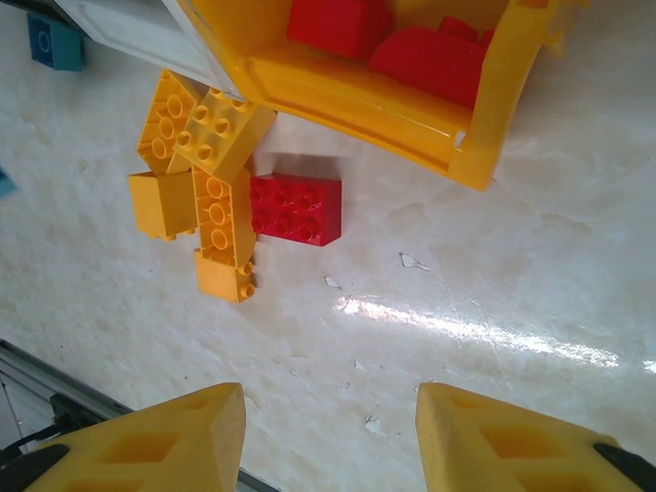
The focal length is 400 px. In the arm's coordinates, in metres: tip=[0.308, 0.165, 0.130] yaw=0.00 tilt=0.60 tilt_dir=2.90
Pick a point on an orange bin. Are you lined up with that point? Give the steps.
Orange bin: at (313, 84)
Going straight down, the gripper lands at: (470, 258)
Error right in the image ≈ -0.055 m
Error up in the image ≈ 0.076 m
Image right, in the arm's axes = (cos(yaw), sin(yaw)) = (cos(0.00), sin(0.00)) = (1.000, 0.000)
Image up, in the arm's axes = (-sin(yaw), cos(yaw)) = (0.000, 1.000)
Move = error right × image right + error up × image up = -0.055 × (1.000, 0.000) + 0.076 × (0.000, 1.000) = (-0.055, 0.076) m
Goal = tip + move = (0.308, 0.165) + (-0.055, 0.076) = (0.253, 0.241) m
Length of the move = √((-0.055)² + 0.076²) = 0.094 m
Lined up (within 0.02 m)? 0.094 ≥ 0.02, so no
